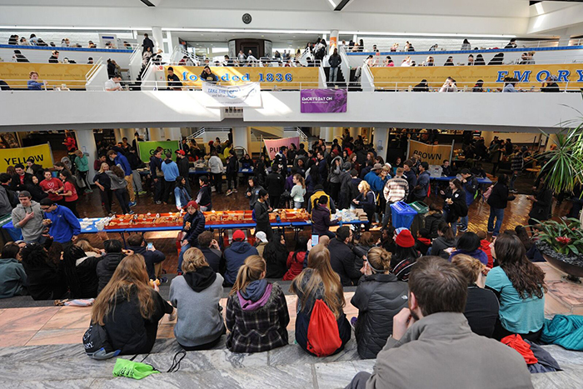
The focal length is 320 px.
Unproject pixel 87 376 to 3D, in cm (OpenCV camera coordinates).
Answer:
(-168, 150, 266)

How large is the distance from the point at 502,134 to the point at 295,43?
16130 millimetres

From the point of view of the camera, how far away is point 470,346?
1277mm

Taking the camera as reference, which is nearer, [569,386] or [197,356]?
[569,386]

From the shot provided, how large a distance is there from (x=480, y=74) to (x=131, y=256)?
610 inches

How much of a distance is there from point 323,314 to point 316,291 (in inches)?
8.2

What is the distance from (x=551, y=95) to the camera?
10.6 metres

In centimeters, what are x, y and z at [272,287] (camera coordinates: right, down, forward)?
(-18, 89, 309)

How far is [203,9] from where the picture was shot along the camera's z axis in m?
19.3

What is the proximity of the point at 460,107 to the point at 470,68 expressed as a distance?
3522mm

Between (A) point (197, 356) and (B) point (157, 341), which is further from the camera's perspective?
(B) point (157, 341)

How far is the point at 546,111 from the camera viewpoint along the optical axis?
35.5ft

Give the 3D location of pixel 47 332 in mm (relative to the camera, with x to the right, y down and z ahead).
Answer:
(-2892, 1636, 3830)

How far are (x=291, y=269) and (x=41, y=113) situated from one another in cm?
1094

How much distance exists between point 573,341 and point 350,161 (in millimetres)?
8379

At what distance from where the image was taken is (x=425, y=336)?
52.2 inches

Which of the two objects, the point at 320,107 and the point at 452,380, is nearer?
the point at 452,380

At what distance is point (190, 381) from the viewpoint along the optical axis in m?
2.41

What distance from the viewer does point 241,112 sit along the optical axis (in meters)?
13.0

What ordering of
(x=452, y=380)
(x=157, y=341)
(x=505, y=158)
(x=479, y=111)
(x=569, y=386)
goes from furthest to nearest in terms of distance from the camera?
1. (x=505, y=158)
2. (x=479, y=111)
3. (x=157, y=341)
4. (x=569, y=386)
5. (x=452, y=380)

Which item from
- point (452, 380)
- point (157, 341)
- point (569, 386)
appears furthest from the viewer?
point (157, 341)

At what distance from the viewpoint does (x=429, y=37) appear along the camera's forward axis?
2206cm

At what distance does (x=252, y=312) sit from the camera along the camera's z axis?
297cm
